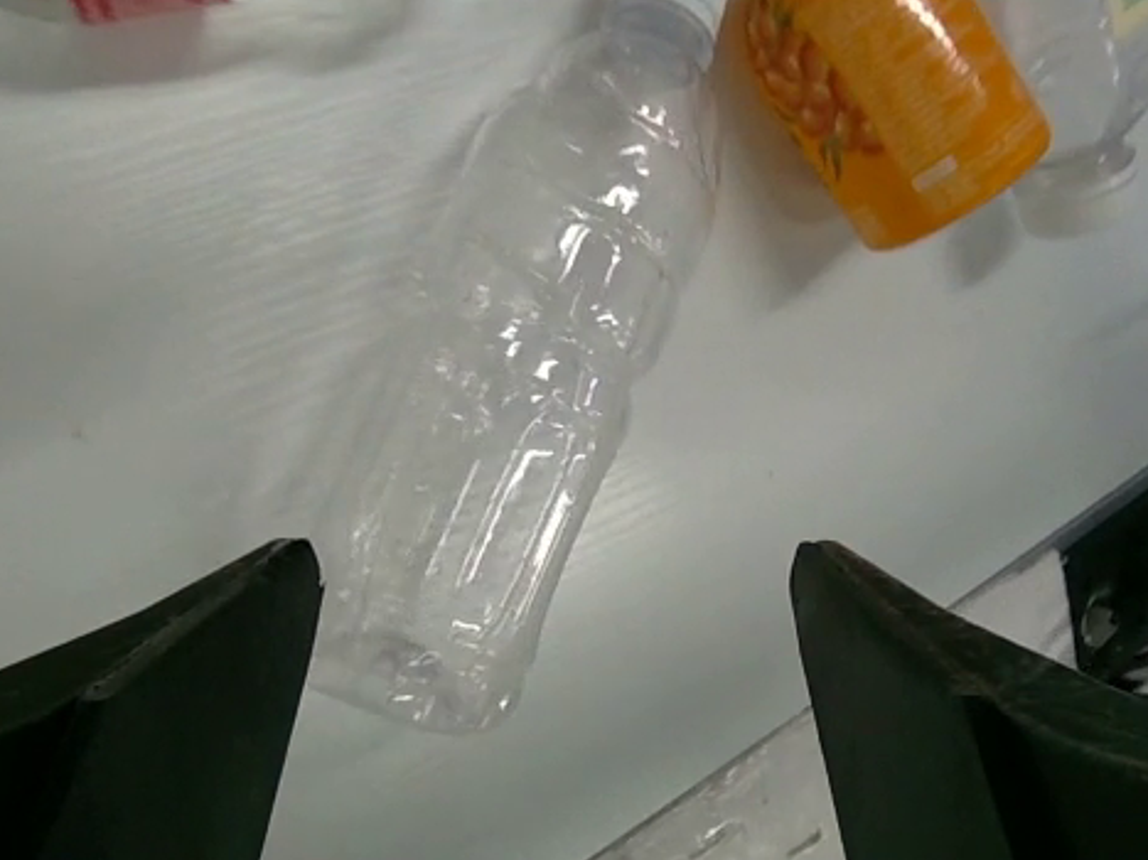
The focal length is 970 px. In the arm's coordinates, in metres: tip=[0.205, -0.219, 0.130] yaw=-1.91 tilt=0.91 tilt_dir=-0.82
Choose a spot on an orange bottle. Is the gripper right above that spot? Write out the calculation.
Orange bottle: pixel (893, 72)
Spot straight below the gripper: (330, 471)
Gap right in the image ≈ 0.143 m
Gap up in the image ≈ 0.107 m
Image right, in the arm's axes = (cos(yaw), sin(yaw)) = (cos(-1.91), sin(-1.91)) = (-0.333, -0.943)
Image up, in the arm's axes = (-sin(yaw), cos(yaw)) = (0.943, -0.333)
Move = gap right · image right + gap up · image up = 0.143 · (-0.333, -0.943) + 0.107 · (0.943, -0.333) = (0.053, -0.170) m
Target = tip + move = (0.205, -0.219) + (0.053, -0.170) = (0.258, -0.389) m
Length of the move = √(0.053² + (-0.170)²) = 0.178 m
Lined up (within 0.02 m)? 0.178 ≥ 0.02, so no
